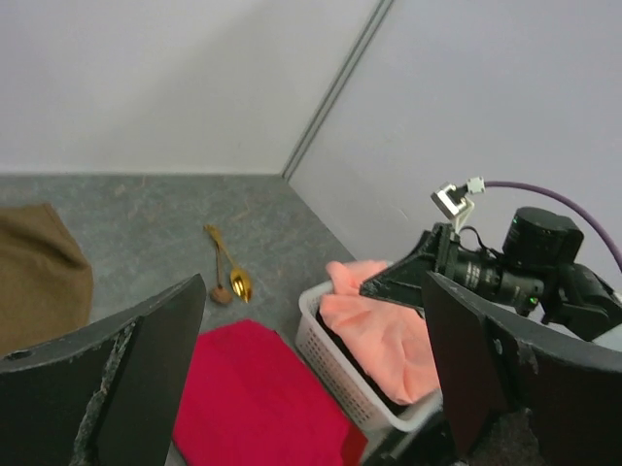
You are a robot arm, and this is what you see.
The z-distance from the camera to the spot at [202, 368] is 0.53m.
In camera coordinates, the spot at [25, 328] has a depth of 0.48m.
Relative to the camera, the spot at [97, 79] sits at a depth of 0.63m.
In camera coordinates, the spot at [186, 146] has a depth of 0.86m.
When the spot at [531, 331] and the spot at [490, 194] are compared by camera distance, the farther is the spot at [490, 194].
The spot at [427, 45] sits 0.86m from the camera.
